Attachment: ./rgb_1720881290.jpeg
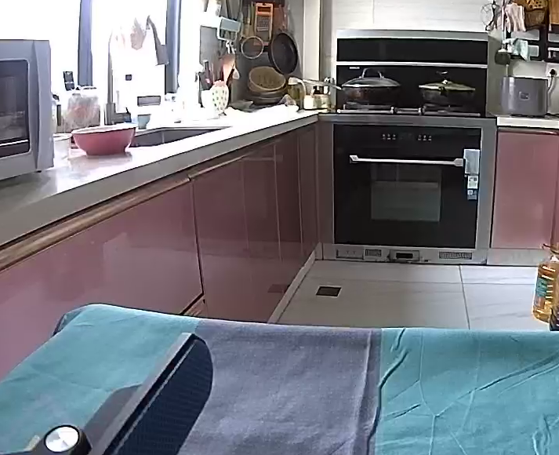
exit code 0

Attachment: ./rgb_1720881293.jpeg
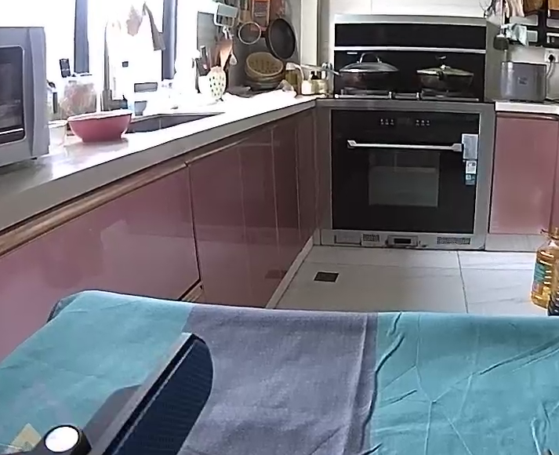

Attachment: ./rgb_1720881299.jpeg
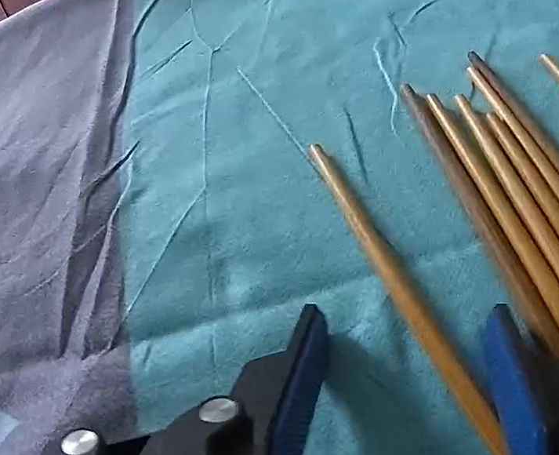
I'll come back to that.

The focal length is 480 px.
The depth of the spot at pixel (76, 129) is 0.20 m.
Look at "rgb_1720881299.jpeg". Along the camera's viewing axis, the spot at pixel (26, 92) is 0.22 m out.
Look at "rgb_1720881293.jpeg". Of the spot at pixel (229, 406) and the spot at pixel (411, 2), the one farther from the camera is the spot at pixel (411, 2).
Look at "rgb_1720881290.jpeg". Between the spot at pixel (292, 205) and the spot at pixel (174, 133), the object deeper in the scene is the spot at pixel (292, 205).
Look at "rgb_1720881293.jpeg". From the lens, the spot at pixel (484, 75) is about 2.42 m away.
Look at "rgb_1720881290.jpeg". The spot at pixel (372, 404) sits 0.34 m from the camera.
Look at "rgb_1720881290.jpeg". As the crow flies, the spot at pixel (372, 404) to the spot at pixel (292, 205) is 1.83 m.
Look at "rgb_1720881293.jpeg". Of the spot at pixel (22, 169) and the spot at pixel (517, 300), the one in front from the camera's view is the spot at pixel (22, 169).
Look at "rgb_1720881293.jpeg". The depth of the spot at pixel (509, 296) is 1.90 m.
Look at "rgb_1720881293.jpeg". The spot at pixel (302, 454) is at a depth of 0.28 m.
